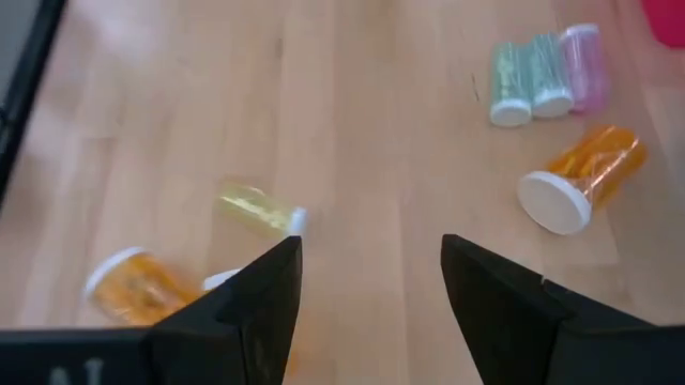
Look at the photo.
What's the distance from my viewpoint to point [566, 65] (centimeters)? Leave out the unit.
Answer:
25.7
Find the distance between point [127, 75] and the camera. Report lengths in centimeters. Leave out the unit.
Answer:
31.8
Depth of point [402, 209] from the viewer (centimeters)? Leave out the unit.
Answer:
25.2
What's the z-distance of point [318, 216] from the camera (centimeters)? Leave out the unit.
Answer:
25.6
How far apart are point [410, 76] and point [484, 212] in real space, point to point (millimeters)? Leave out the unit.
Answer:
126
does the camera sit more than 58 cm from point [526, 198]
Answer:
nope
